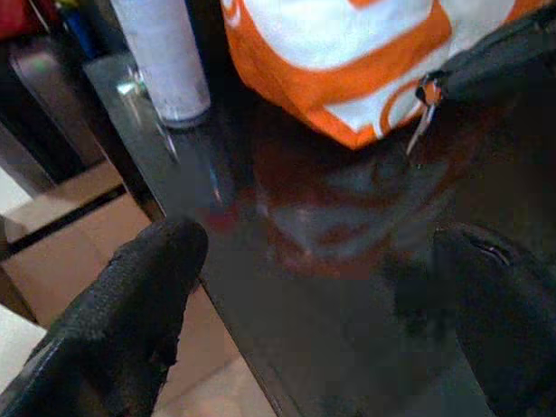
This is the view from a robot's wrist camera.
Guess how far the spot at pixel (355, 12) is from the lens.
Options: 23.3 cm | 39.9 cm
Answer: 23.3 cm
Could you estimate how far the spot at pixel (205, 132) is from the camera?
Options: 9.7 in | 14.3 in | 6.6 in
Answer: 14.3 in
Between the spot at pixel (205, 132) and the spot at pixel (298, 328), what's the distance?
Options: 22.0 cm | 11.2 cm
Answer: 22.0 cm
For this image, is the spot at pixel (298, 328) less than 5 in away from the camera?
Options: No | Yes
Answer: No
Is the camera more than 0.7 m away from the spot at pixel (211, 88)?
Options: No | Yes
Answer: No
